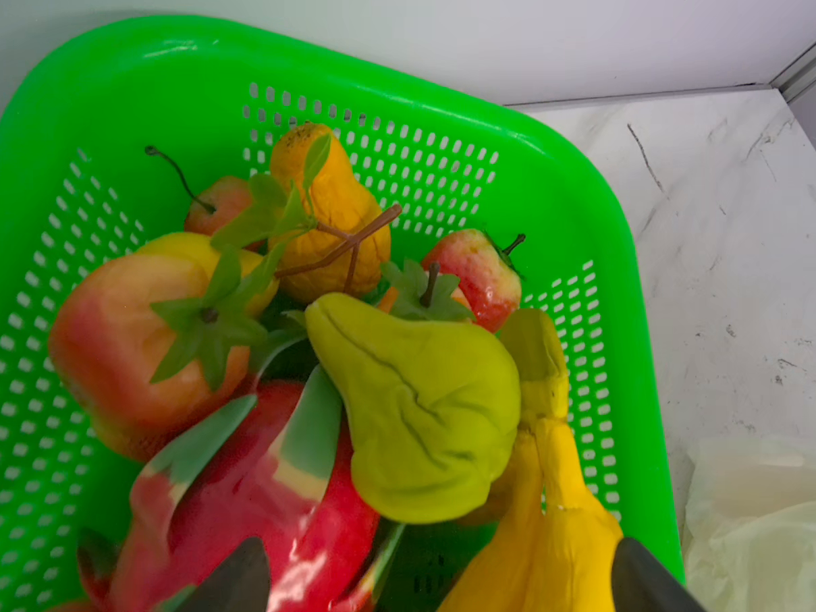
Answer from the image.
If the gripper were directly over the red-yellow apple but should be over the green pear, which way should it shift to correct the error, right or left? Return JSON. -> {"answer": "right"}
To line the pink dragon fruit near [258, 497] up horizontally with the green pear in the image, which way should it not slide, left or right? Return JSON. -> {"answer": "left"}
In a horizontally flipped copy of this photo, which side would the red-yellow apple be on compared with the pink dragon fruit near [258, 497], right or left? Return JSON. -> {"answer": "right"}
